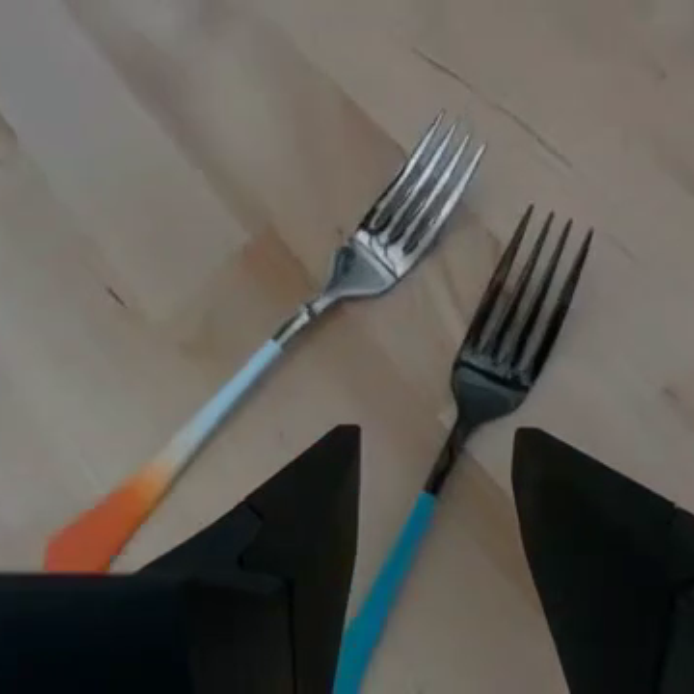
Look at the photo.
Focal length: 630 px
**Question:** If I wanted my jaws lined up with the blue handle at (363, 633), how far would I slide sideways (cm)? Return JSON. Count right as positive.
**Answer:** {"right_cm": -1.8}

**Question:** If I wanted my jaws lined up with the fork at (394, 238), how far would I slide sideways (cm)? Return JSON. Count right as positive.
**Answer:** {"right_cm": -1.0}

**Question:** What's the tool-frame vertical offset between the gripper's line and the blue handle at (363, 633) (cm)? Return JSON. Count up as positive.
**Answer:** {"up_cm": -6.8}

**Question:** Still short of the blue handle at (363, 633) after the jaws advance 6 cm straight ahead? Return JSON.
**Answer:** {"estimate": false}

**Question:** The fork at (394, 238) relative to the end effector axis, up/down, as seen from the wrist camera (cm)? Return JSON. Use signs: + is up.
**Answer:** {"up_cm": 2.5}

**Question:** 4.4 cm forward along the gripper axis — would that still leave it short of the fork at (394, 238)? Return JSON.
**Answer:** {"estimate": true}

